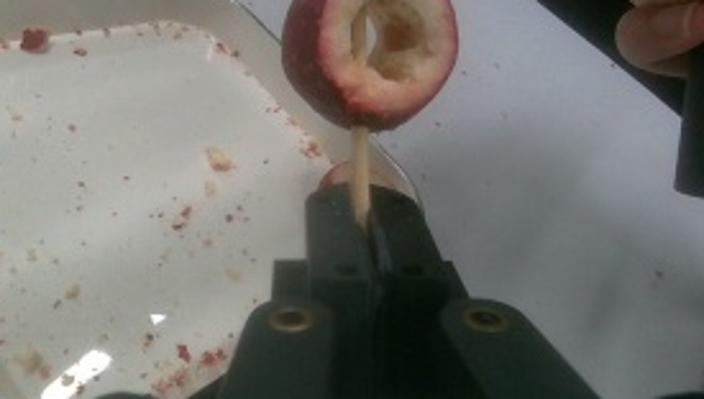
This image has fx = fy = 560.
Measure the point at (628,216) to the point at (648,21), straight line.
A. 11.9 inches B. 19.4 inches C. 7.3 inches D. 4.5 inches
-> C.
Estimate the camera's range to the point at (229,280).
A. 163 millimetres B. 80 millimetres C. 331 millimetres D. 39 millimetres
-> A.
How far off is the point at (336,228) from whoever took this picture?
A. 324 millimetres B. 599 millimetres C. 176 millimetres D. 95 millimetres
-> D.
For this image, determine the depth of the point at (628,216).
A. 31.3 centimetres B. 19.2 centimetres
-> A.
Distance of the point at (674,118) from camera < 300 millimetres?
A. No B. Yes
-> A.
